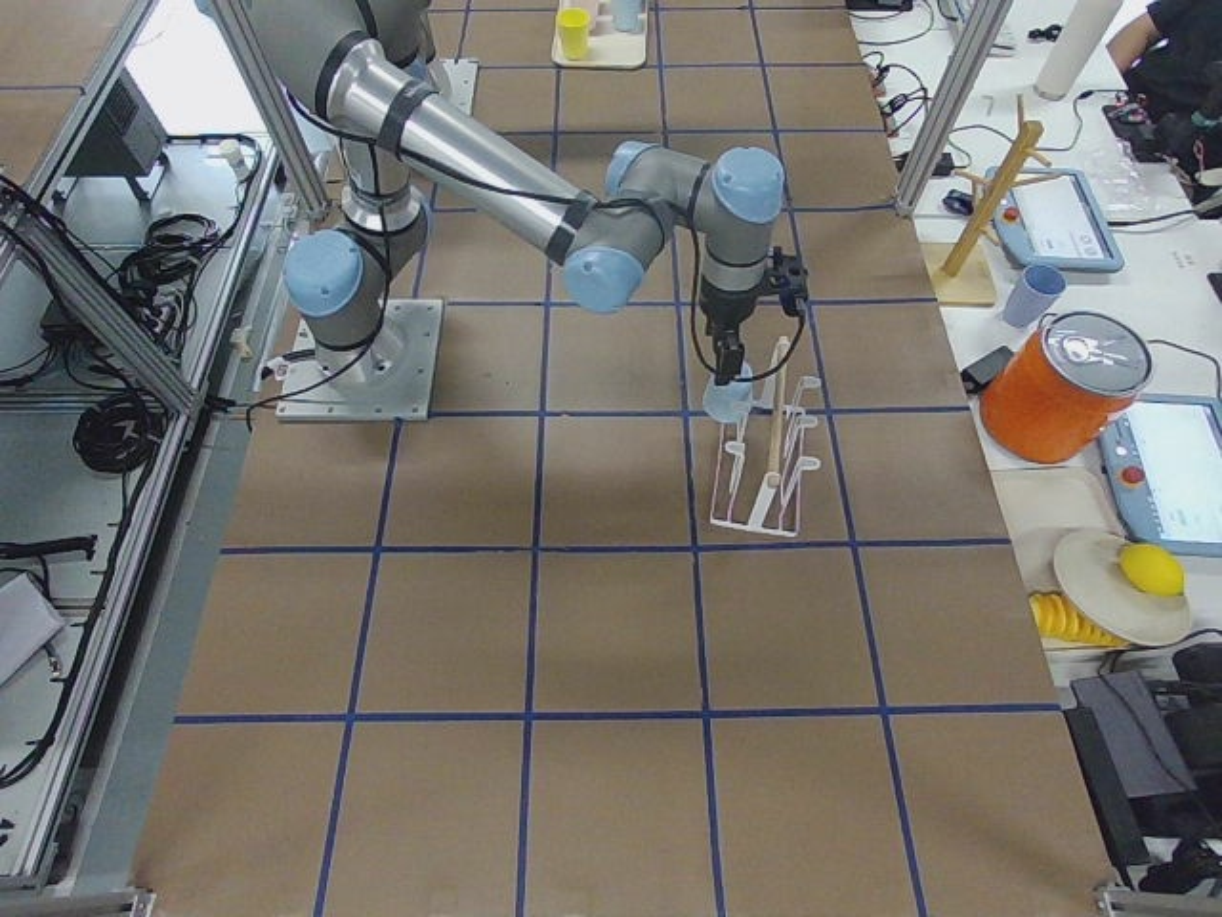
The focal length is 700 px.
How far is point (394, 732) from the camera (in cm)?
93.5
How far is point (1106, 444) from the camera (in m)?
1.189
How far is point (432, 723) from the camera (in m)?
0.941
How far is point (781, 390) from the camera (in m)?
0.997
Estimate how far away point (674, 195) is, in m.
0.768
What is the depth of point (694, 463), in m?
1.135
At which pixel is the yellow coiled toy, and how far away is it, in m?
(1054, 618), 1.041 m
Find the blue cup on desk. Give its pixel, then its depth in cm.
(1039, 285), 130.7 cm
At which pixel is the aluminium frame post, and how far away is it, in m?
(978, 37), 1.100 m
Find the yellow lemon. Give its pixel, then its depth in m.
(1158, 572), 1.034 m
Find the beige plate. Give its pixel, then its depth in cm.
(1093, 579), 107.1 cm
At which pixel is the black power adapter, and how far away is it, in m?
(970, 379), 1.260 m
